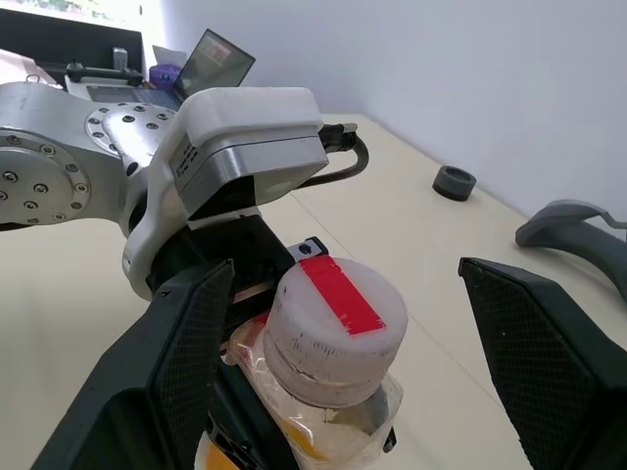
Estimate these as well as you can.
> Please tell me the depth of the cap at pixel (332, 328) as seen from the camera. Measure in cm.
10cm
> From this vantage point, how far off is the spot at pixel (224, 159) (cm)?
10cm
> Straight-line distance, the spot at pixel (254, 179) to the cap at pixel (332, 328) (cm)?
5cm
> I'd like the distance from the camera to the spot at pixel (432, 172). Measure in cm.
69cm
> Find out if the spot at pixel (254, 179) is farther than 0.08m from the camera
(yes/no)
Yes
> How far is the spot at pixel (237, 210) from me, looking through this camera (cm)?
15cm
